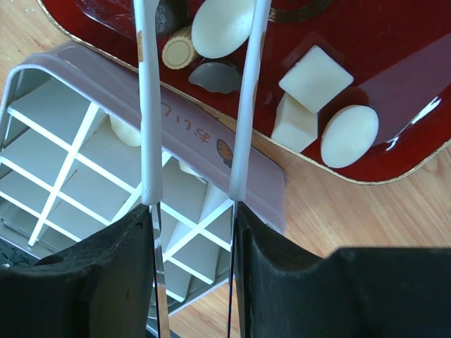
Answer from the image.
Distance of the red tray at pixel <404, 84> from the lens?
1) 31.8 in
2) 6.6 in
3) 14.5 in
2) 6.6 in
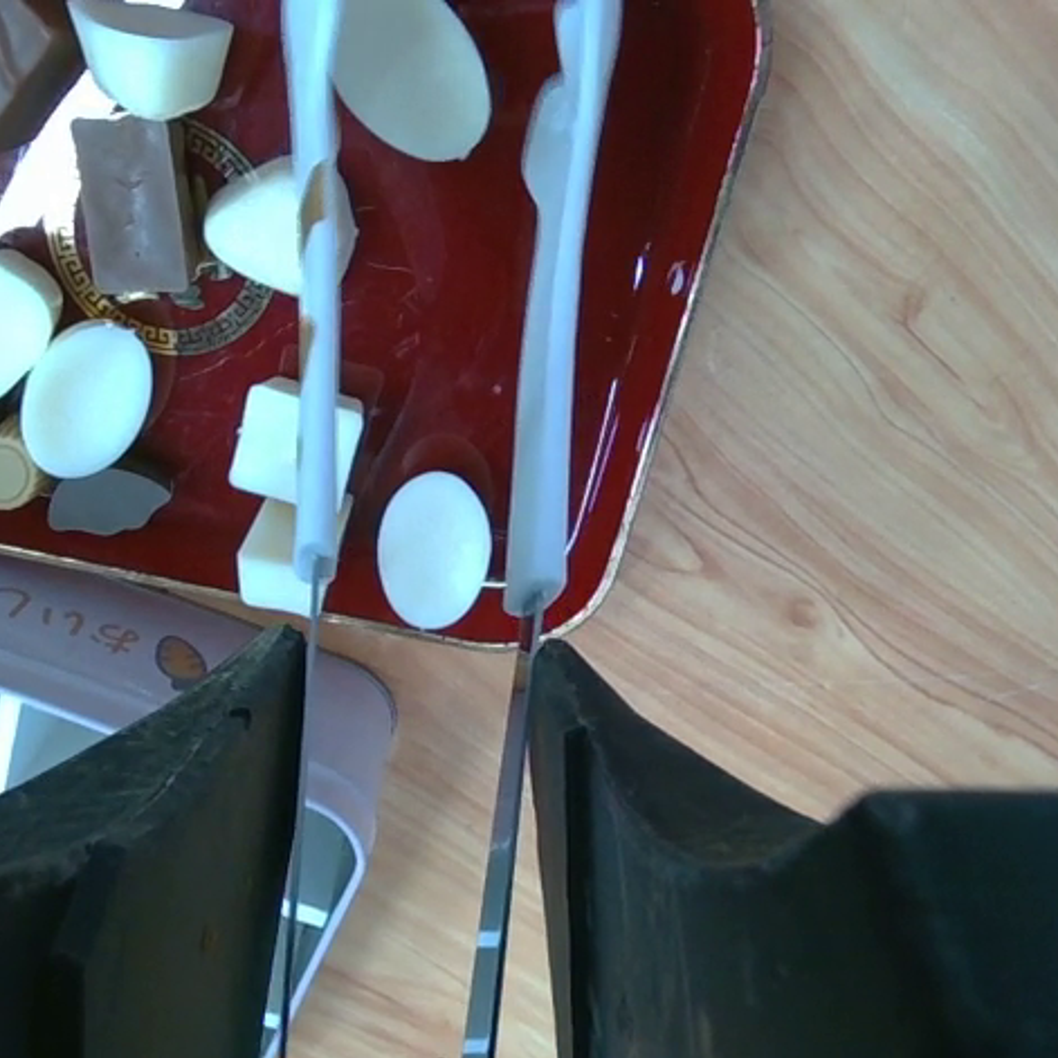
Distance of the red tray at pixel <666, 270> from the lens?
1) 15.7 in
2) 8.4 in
2) 8.4 in
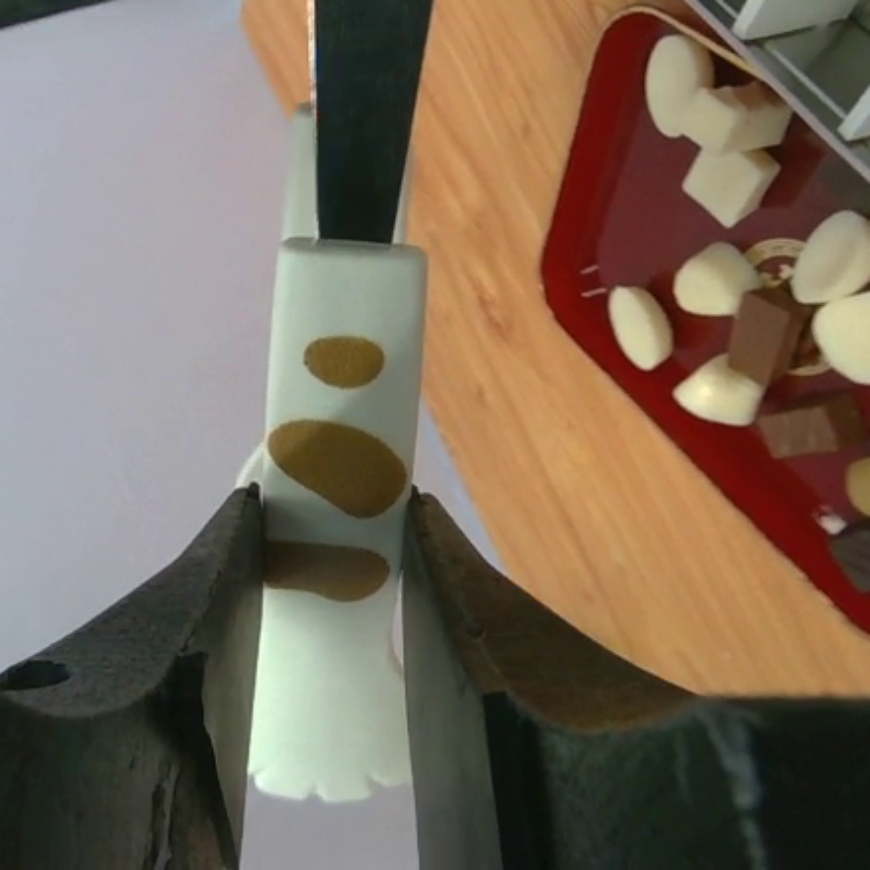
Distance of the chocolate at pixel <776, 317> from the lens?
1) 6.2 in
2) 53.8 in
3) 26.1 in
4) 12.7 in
4) 12.7 in
